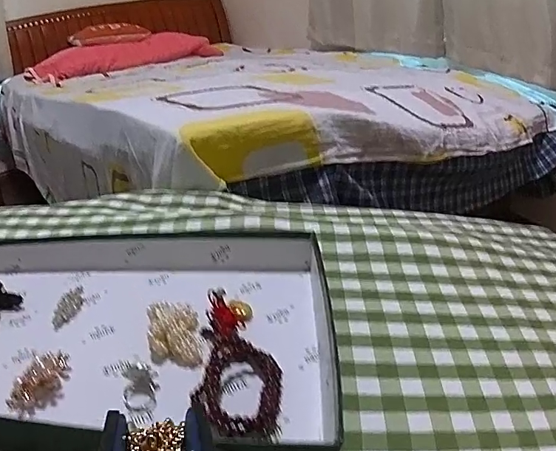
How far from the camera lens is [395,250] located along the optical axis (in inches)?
16.29

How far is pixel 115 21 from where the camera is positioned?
2.373 metres

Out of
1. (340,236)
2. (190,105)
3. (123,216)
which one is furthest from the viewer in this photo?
(190,105)

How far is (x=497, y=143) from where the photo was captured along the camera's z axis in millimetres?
1054

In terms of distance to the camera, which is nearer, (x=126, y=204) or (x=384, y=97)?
(x=126, y=204)

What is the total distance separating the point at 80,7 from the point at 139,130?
2166mm

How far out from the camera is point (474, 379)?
10.56 inches

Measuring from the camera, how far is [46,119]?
1160 mm

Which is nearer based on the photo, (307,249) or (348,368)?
(348,368)

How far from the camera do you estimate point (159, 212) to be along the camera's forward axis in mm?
474

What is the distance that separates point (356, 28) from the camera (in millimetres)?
1891

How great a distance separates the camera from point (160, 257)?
373 mm

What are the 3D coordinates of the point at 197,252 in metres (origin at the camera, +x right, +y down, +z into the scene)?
(-0.067, 0.022, 0.372)

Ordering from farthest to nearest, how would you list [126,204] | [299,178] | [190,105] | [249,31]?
[249,31], [190,105], [299,178], [126,204]

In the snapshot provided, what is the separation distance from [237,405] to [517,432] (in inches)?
6.87

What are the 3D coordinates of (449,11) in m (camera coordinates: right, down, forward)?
(0.728, -0.860, 1.574)

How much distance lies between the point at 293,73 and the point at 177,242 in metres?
0.977

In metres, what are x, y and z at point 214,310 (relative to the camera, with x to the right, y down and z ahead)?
(-0.044, 0.059, 0.309)

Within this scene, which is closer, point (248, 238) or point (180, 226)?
point (248, 238)

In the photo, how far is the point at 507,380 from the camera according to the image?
0.266m

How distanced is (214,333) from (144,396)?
68mm

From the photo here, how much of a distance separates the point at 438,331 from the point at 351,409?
0.345 ft

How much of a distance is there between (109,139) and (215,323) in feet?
1.865
